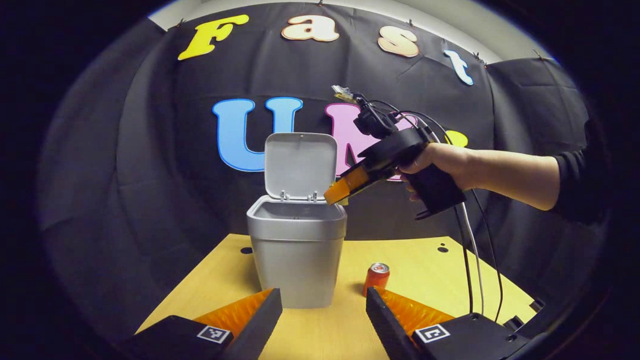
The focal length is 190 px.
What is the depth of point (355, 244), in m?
0.79
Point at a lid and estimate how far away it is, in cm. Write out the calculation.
Location: (301, 153)
Edges: (264, 163), (335, 168)
Span in the image = sqrt((335 - 264)^2 + (168 - 163)^2) = 71 px
Actual span ≈ 18.8 cm
Depth = focal length * actual span / span in the image = 190 * 18.8 / 71 = 50.3 cm
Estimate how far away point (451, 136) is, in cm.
63.4
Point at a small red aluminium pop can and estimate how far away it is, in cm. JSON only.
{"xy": [379, 273], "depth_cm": 44.3}
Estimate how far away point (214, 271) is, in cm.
52.2
